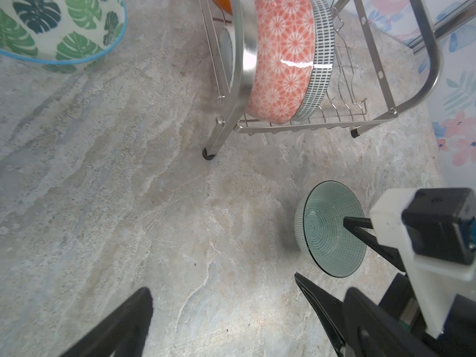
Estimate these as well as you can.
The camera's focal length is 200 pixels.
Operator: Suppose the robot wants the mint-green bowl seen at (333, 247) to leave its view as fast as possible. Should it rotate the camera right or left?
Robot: left
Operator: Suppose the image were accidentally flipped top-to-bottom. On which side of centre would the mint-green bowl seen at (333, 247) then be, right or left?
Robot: right
